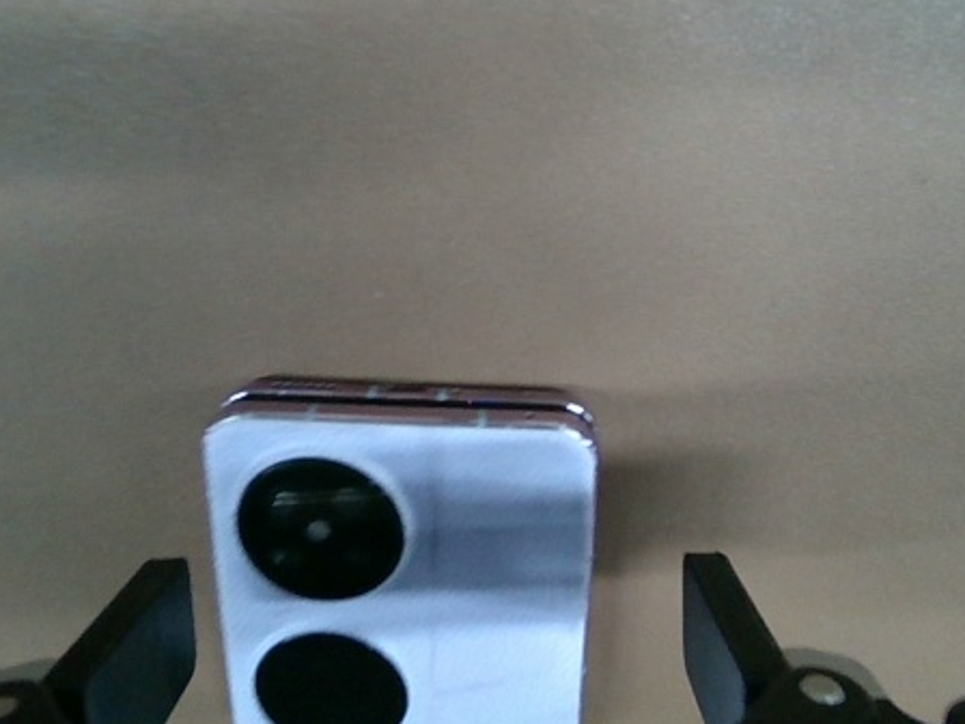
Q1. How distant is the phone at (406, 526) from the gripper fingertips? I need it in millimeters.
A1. 13

